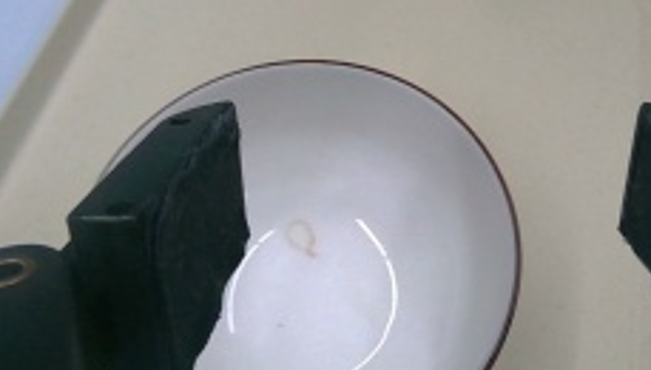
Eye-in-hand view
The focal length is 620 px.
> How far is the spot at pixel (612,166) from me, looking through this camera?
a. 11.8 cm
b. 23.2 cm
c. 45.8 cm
b
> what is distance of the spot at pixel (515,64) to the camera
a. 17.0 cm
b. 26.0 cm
b
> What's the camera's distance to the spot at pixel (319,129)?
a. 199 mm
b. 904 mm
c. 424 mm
a
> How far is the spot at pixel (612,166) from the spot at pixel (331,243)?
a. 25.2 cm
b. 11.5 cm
b
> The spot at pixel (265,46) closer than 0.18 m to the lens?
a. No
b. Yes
a
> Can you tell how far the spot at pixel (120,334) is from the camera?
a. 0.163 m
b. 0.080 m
b
